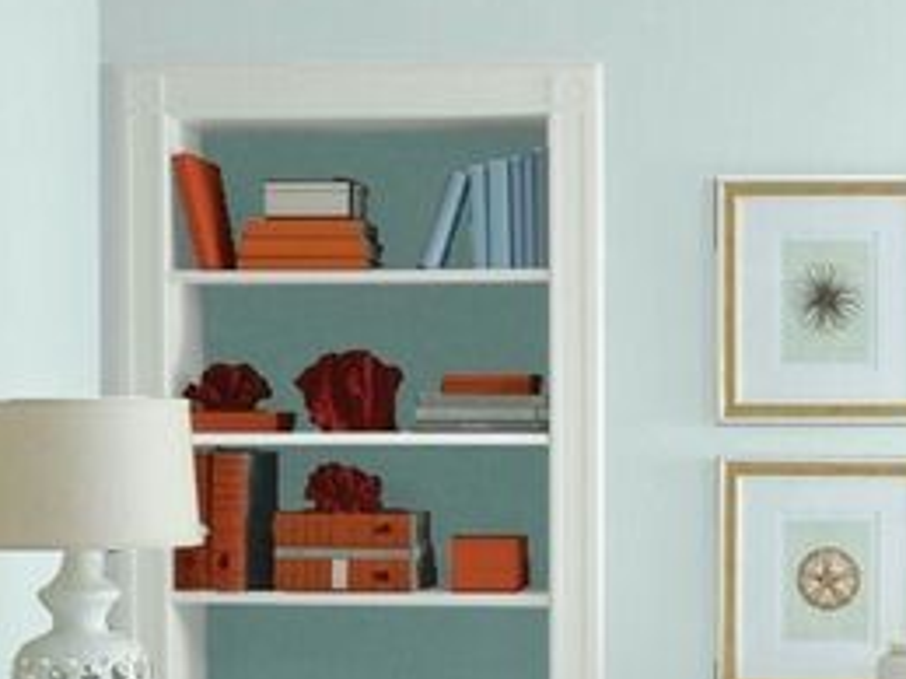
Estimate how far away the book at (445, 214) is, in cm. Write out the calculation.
Opposite edges: (465, 168), (432, 270)
Real size ≈ 21.9 cm
Apparent size = √((465 − 432)² + (270 − 168)²) = 107 px
Focal length ≈ 2320 px
Depth = focal length × real size ÷ apparent size = 2320 × 21.9 ÷ 107 = 474.8 cm
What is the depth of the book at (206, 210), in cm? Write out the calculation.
Opposite edges: (190, 149), (213, 271)
Real size ≈ 25.6 cm
Apparent size = √((213 − 190)² + (271 − 149)²) = 124 px
Depth = focal length × real size ÷ apparent size = 2320 × 25.6 ÷ 124 = 479.0 cm
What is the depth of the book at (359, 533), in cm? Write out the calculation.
Opposite edges: (272, 532), (428, 530)
Real size ≈ 32.0 cm
Apparent size = √((428 − 272)² + (532 − 530)²) = 156 px
Depth = focal length × real size ÷ apparent size = 2320 × 32.0 ÷ 156 = 475.9 cm
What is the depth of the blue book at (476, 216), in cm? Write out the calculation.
Opposite edges: (478, 163), (478, 269)
Real size ≈ 21.7 cm
Apparent size = 269 − 163 = 106 px
Depth = focal length × real size ÷ apparent size = 2320 × 21.7 ÷ 106 = 474.9 cm
